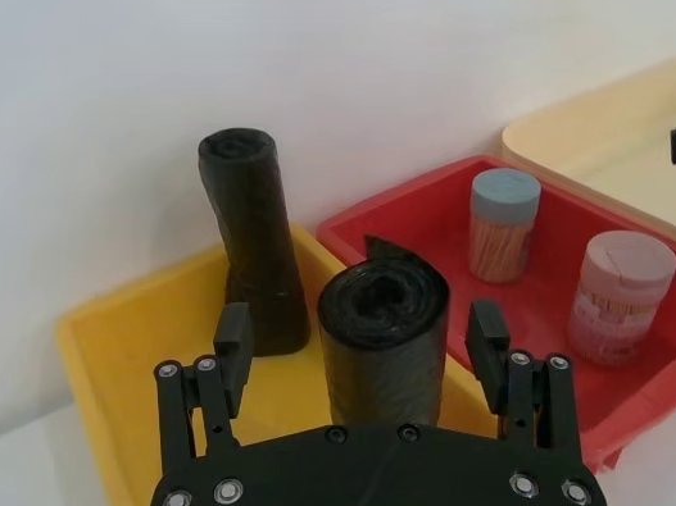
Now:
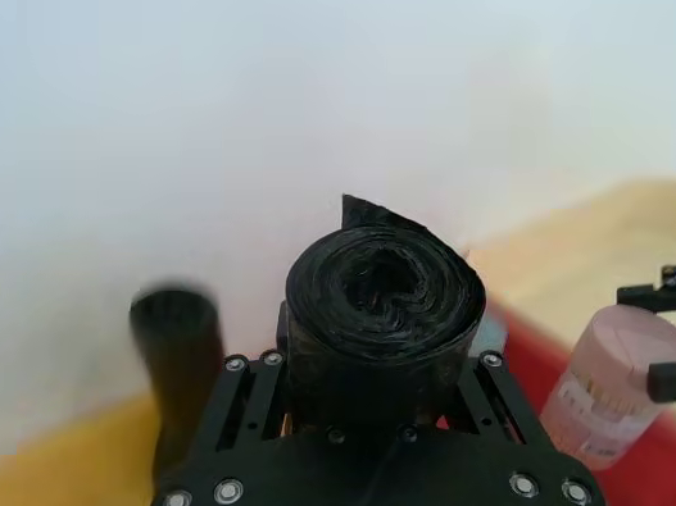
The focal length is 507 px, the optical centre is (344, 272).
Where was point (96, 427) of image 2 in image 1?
[175, 273]
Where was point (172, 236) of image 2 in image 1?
[229, 91]
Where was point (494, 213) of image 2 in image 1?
[533, 85]
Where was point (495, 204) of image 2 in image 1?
[534, 75]
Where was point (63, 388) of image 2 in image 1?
[145, 237]
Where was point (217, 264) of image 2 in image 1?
[270, 122]
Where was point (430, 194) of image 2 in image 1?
[467, 61]
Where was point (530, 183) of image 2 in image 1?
[570, 54]
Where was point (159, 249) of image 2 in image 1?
[219, 103]
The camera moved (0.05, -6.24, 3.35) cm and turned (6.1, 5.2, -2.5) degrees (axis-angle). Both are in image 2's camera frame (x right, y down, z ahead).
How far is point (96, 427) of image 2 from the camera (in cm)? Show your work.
In image 1: (175, 273)
Lens distortion: small
Without the rotation = (175, 273) rotated by (-6.1, -5.2, 2.5) degrees = (120, 319)
Shift in y = 319 - 427 = -108 px
Pixels from centre = 319 - 272 = 47 px
Depth = (focal length · move down - pixels from centre · move ahead) / shift = (507 · (-6.24) - 47 · 3.35) / (-108) = (-3163.68 - 157.45) / (-108) = -3321.13 / (-108) = 30.8 cm
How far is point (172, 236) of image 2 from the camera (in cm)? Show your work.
In image 1: (229, 91)
Lens distortion: small
Without the rotation = (229, 91) rotated by (-6.1, -5.2, 2.5) degrees = (191, 141)
Shift in y = 141 - 236 = -95 px
Pixels from centre = 141 - 272 = -131 px
Depth = (focal length · move down - pixels from centre · move ahead) / shift = (507 · (-6.24) - (-131) · 3.35) / (-95) = (-3163.68 - (-438.85)) / (-95) = -2724.83 / (-95) = 28.7 cm
